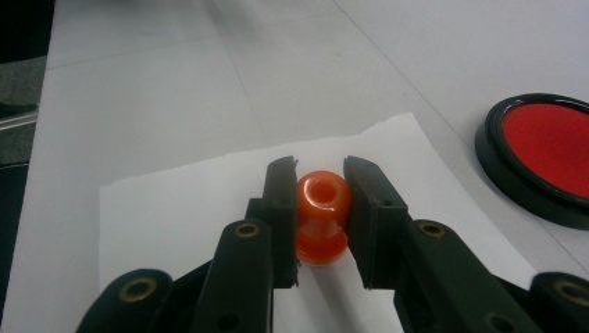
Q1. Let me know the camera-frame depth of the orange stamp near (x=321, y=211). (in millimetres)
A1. about 77 mm

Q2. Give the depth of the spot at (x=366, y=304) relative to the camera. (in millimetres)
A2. about 105 mm

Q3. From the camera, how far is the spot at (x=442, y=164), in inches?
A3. about 5.5 in

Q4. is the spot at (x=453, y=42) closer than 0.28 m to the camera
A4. yes

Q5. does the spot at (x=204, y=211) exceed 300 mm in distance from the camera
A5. no

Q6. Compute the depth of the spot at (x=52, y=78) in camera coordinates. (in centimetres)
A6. about 17.4 cm

